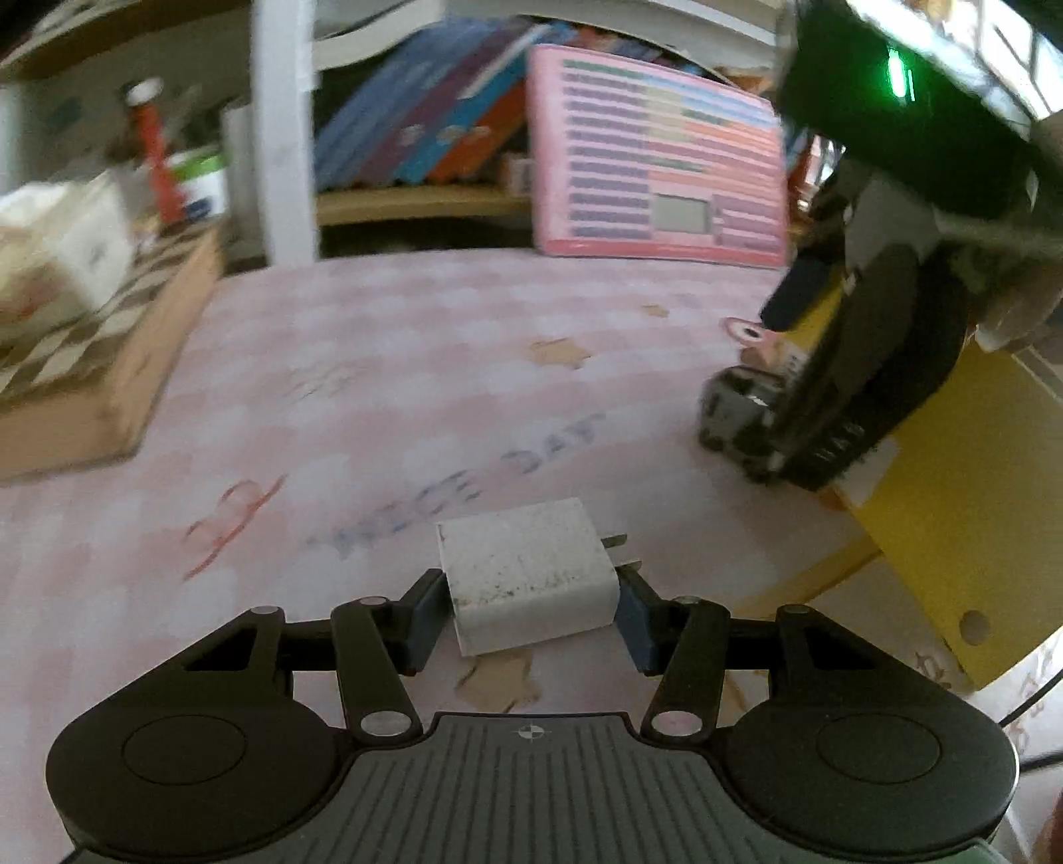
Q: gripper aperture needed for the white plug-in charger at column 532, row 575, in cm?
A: 4.5 centimetres
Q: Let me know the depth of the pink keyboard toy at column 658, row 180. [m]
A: 0.422 metres
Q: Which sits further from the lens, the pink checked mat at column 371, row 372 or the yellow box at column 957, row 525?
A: the pink checked mat
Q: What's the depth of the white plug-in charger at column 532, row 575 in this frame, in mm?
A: 133 millimetres
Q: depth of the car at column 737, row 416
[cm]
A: 22.3 centimetres
